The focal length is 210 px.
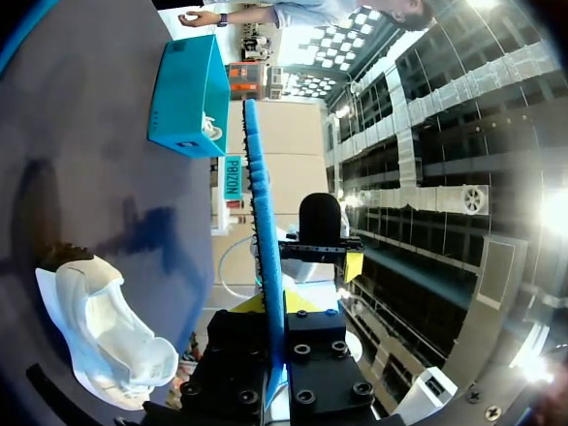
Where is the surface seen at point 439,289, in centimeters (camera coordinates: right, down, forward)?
(336.5, 166.2, 325.1)

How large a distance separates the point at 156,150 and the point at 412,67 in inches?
247.54

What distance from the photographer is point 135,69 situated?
0.26 m

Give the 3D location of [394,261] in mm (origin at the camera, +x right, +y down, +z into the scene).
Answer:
(3038, 1350, 4972)

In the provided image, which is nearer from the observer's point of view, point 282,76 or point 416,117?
point 282,76

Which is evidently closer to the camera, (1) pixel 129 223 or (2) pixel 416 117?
(1) pixel 129 223

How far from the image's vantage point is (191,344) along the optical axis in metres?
2.11

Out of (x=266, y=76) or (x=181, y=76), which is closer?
(x=181, y=76)

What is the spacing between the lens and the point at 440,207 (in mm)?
3599

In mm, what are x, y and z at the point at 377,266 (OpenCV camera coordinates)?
(2878, 1652, 5697)

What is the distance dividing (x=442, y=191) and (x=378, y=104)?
3.59 m

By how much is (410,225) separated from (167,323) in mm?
5751

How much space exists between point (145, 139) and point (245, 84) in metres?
3.91

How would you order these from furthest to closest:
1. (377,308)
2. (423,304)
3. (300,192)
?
1. (377,308)
2. (423,304)
3. (300,192)

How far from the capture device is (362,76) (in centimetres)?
572.9

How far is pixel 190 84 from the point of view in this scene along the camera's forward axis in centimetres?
37.1

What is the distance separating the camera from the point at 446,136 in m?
3.49

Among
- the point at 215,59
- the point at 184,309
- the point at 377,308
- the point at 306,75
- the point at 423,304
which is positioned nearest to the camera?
the point at 215,59

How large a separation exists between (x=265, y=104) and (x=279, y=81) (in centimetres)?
164.1

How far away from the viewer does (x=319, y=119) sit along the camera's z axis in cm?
261.0

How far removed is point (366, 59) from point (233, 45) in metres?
4.63

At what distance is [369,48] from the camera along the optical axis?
15.717 feet

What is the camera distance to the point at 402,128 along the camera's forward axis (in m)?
4.48
